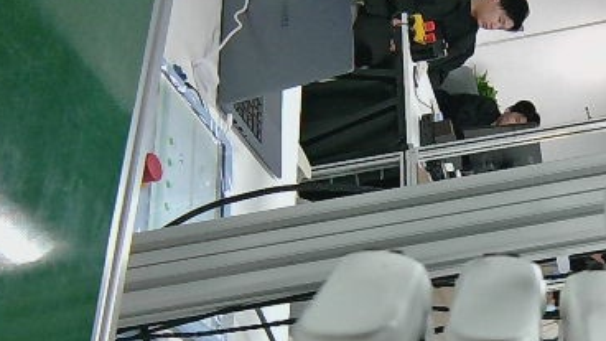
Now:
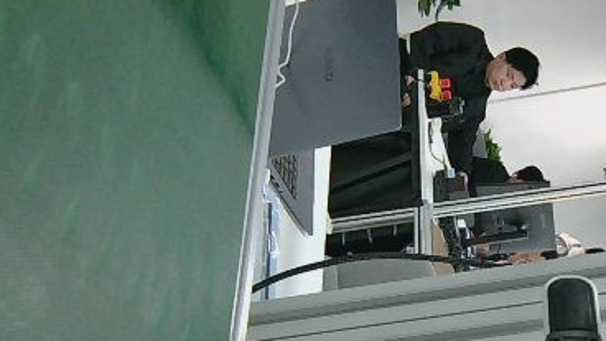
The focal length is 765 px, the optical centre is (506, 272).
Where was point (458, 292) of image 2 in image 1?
[351, 213]
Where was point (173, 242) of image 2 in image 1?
[41, 161]
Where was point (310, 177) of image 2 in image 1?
[277, 120]
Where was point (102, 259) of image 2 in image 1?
out of view
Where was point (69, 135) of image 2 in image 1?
out of view
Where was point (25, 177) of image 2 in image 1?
out of view
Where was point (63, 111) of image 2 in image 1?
out of view
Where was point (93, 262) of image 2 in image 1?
out of view
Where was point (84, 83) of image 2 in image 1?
out of view
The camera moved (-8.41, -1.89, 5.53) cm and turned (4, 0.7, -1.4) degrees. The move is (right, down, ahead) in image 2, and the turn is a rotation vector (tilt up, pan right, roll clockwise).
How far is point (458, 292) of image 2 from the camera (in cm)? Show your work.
Match in image 1: (351, 213)
Lens distortion: small
Corrected for the turn = (351, 213) rotated by (-4, -0.7, 1.4) degrees = (343, 263)
Parallax in x = 343 − 458 = -115 px
Pixels from centre = 343 − 506 = -163 px
Depth = (focal length × move right − pixels from centre × move ahead) ÷ parallax = (765 × (-8.41) − (-163) × 5.53) ÷ (-115) = (-6433.65 − (-901.39)) ÷ (-115) = -5532.26 ÷ (-115) = 48.1 cm
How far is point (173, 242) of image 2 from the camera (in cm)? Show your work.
Match in image 1: (41, 161)
Lens distortion: small
Corrected for the turn = (41, 161) rotated by (-4, -0.7, 1.4) degrees = (34, 203)
Parallax in x = 34 − 173 = -139 px
Pixels from centre = 34 − 506 = -472 px
Depth = (focal length × move right − pixels from centre × move ahead) ÷ parallax = (765 × (-8.41) − (-472) × 5.53) ÷ (-139) = (-6433.65 − (-2610.16)) ÷ (-139) = -3823.49 ÷ (-139) = 27.5 cm
